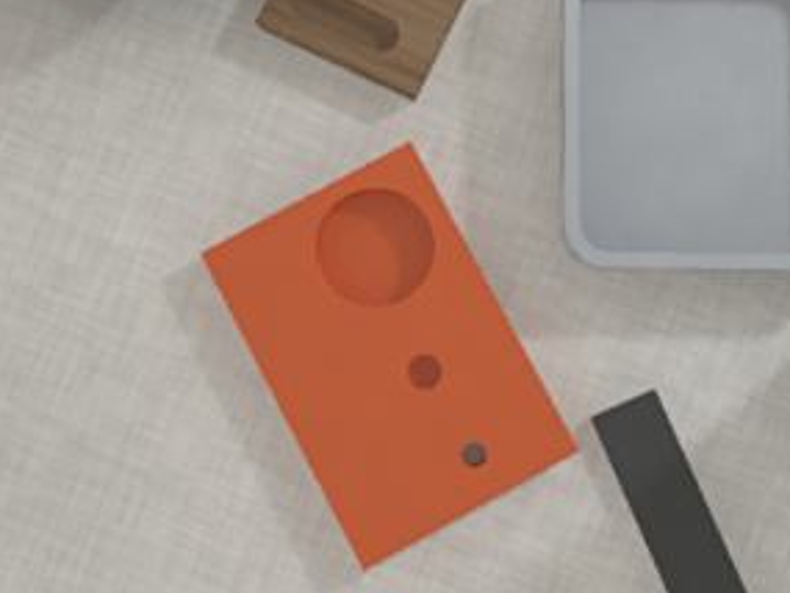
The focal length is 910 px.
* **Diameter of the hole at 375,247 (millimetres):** 41
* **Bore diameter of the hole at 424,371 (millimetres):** 12
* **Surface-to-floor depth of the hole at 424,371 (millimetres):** 5
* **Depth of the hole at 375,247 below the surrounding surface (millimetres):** 8
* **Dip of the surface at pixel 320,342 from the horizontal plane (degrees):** 0
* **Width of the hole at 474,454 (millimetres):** 8
